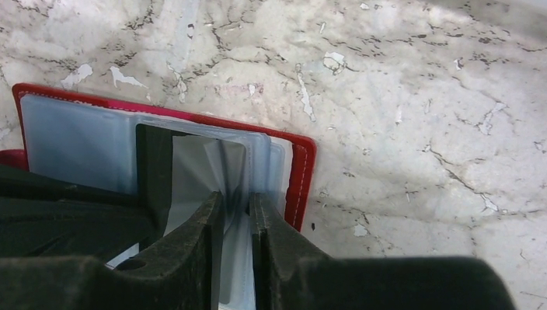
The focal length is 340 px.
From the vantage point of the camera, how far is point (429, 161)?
0.437ft

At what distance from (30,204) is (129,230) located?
43mm

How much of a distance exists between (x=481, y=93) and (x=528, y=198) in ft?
0.144

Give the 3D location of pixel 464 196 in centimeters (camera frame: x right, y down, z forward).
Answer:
(7.4, 1.6, 13.4)

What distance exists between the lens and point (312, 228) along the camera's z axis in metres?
0.156

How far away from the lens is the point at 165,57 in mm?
147

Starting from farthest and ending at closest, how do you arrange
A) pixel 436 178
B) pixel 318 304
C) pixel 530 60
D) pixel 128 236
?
pixel 128 236, pixel 436 178, pixel 530 60, pixel 318 304

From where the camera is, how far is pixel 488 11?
4.43 inches

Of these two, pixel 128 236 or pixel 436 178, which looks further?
pixel 128 236

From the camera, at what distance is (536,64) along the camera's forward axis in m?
0.114

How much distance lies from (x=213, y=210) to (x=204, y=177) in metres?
0.041

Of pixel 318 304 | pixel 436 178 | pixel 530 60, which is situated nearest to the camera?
pixel 318 304

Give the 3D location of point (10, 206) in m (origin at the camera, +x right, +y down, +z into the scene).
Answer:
(-0.099, 0.019, 0.119)

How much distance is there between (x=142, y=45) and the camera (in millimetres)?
148

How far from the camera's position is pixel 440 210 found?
0.138 m

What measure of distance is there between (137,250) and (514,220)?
0.550 ft

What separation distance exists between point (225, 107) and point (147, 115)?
4.0cm

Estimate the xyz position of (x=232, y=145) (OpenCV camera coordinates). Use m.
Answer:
(-0.018, -0.004, 0.149)

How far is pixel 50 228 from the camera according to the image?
0.423 ft

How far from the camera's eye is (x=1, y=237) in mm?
118

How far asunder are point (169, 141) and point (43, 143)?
80 mm

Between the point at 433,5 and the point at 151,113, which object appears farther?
the point at 151,113

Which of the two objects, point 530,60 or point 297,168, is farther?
point 297,168
